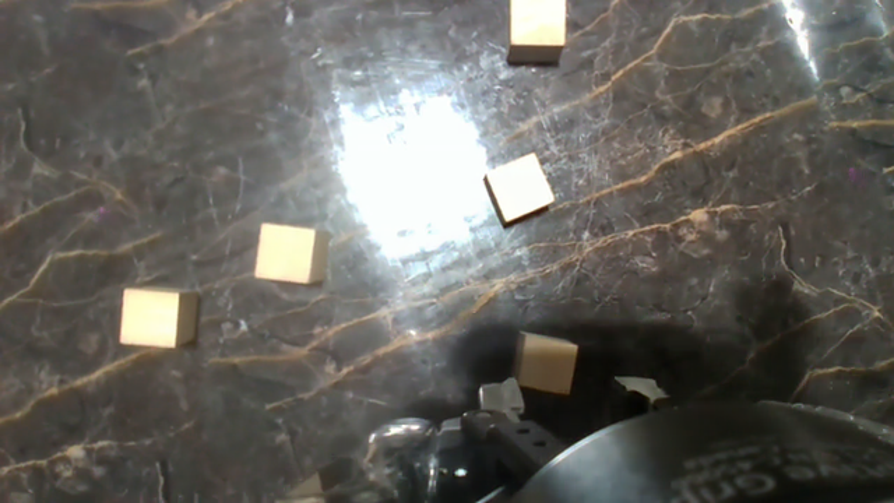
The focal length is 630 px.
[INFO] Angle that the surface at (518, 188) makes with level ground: 2 degrees
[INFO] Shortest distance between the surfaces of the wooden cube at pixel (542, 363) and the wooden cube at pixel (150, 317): 0.12 m
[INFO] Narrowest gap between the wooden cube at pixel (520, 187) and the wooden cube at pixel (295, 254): 0.06 m
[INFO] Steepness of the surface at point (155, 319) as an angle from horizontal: 0 degrees
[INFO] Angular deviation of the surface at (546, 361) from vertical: 83 degrees
